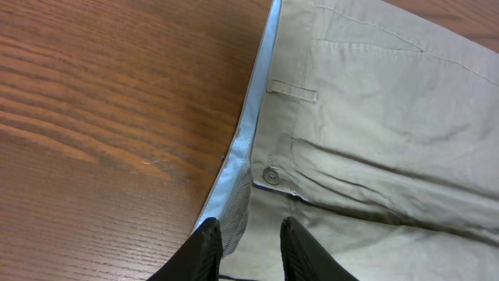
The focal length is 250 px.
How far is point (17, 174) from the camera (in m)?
0.189
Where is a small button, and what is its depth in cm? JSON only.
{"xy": [270, 176], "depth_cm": 23.2}
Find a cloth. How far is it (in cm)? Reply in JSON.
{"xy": [376, 139], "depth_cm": 26.7}
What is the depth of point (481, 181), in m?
0.292
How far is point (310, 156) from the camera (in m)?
0.244
